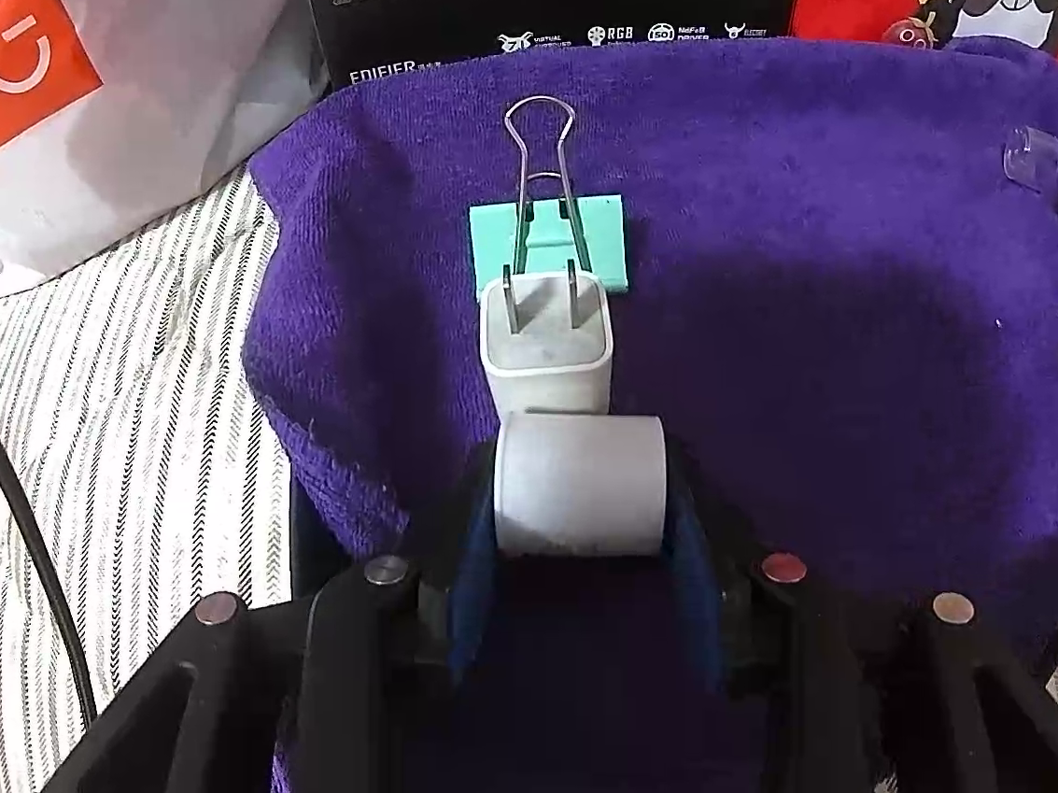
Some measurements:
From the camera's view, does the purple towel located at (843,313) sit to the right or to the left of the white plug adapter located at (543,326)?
right
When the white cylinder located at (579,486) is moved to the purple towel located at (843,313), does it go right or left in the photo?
right
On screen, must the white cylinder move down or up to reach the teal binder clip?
up
